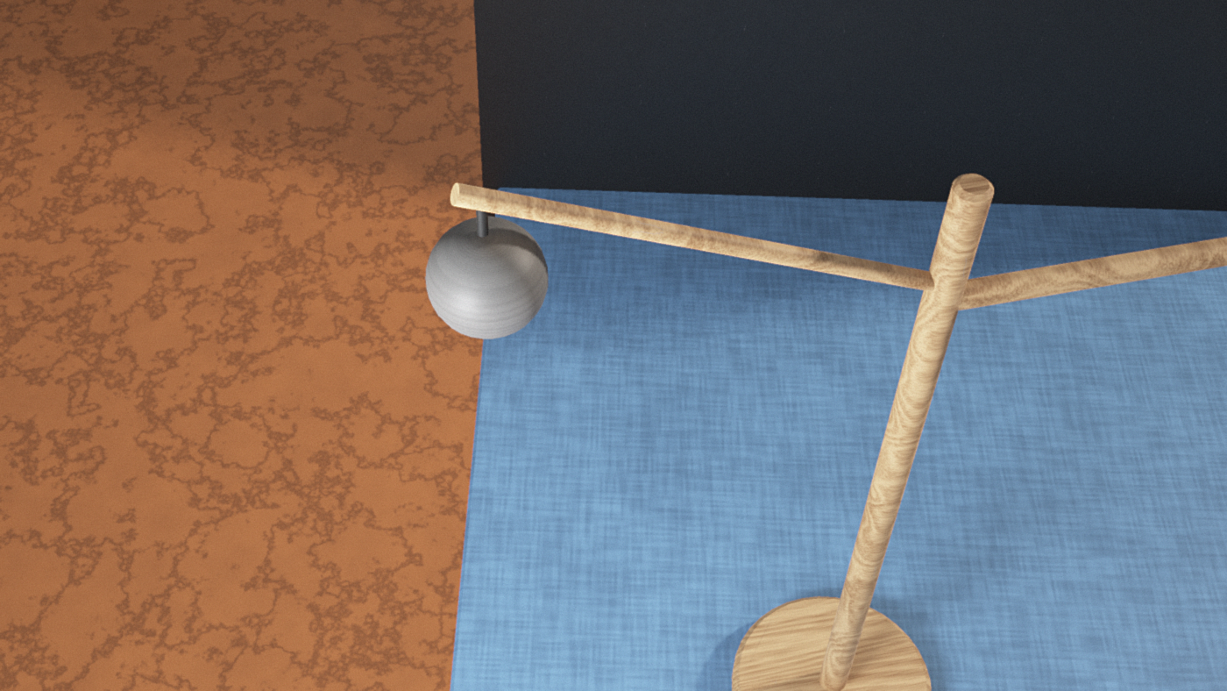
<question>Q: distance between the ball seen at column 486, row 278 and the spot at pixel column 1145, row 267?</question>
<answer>253 mm</answer>
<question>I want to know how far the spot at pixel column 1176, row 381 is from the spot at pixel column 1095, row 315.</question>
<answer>66 mm</answer>
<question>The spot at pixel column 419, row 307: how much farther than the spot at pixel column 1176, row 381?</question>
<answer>1172 mm</answer>
